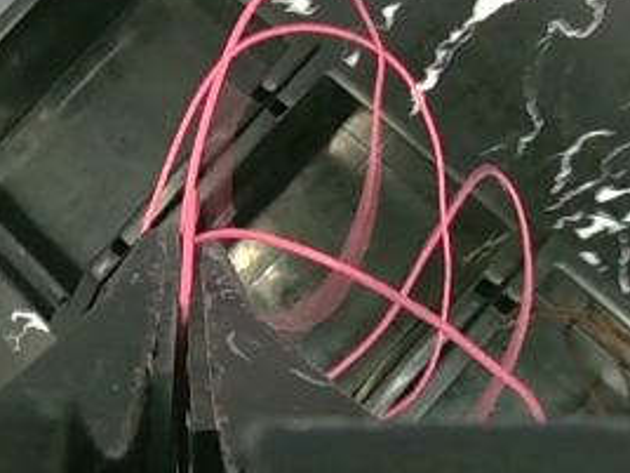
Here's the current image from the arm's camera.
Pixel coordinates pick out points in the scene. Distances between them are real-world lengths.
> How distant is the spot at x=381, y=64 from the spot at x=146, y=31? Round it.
Around 12 cm.
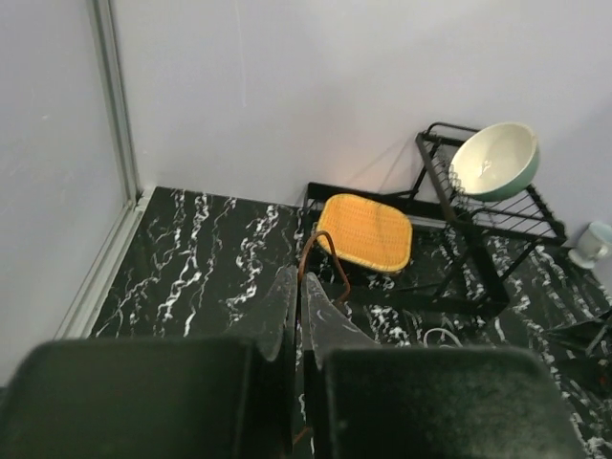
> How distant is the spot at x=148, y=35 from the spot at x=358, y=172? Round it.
Around 48 cm.
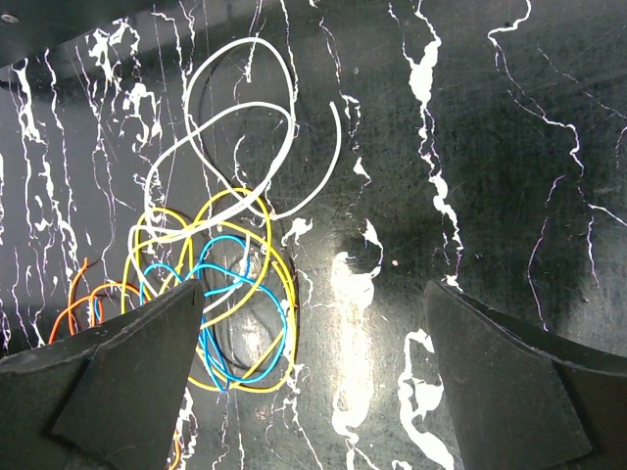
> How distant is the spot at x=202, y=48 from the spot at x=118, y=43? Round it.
Around 8 cm.
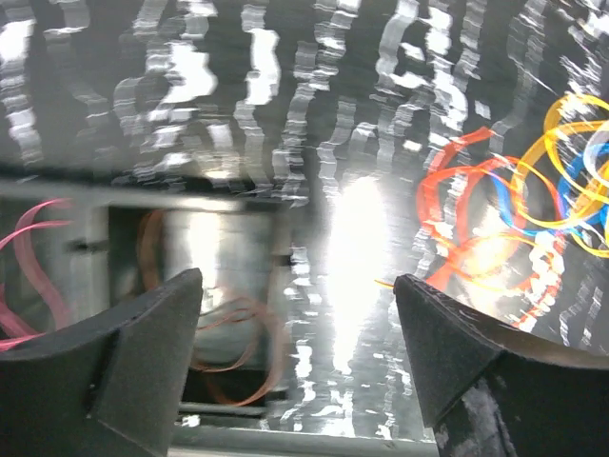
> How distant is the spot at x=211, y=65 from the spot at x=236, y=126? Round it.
Around 5 cm.
